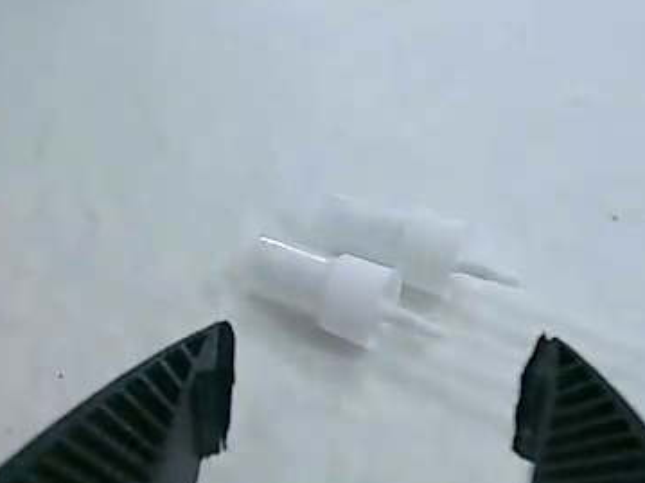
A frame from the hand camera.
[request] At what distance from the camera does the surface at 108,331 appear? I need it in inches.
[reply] 9.1
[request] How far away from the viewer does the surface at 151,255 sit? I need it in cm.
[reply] 24.6
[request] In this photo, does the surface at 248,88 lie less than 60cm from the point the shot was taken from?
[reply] yes
